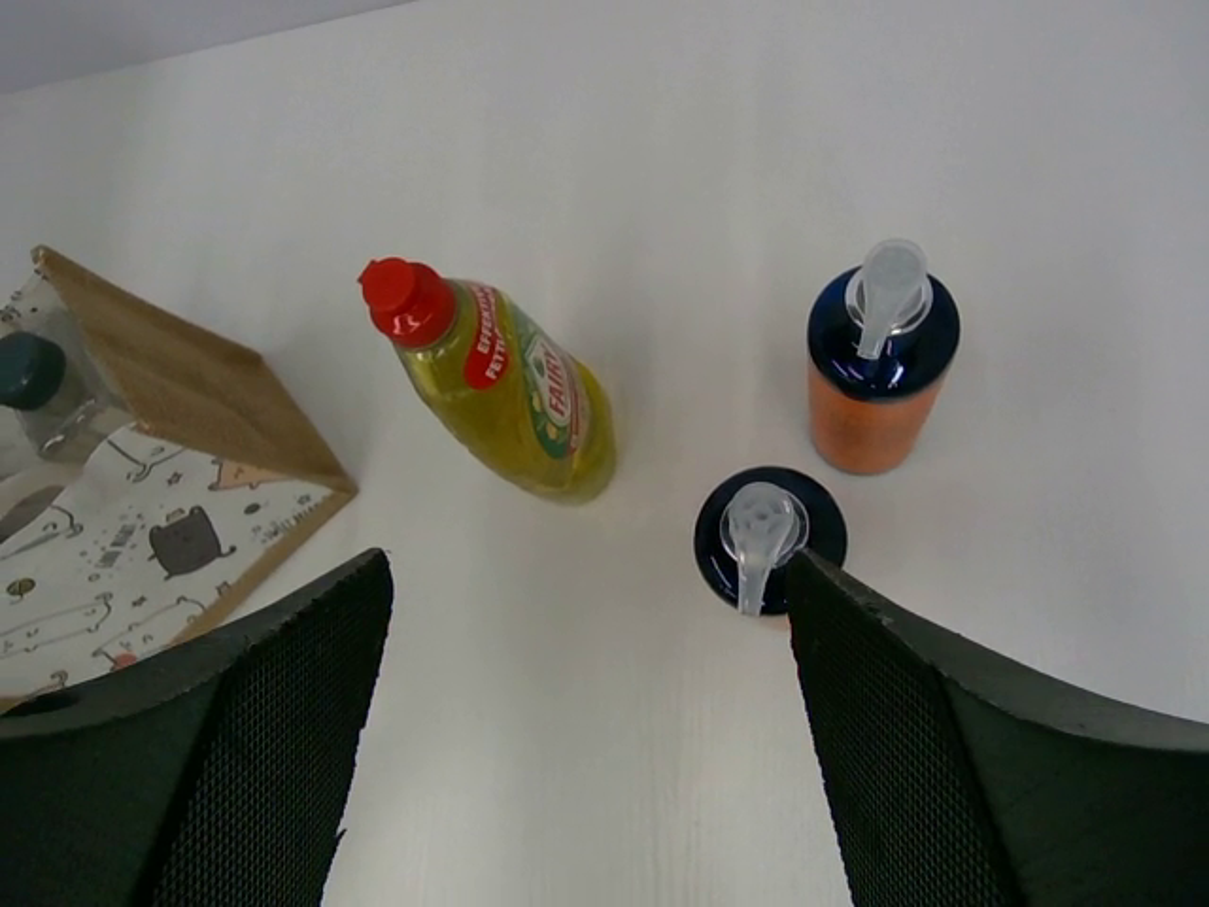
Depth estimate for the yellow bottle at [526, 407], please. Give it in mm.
About 326 mm.
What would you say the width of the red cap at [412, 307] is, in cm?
About 3.4 cm.
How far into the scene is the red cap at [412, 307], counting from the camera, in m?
About 0.260 m.
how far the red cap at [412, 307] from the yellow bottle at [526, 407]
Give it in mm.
About 80 mm.
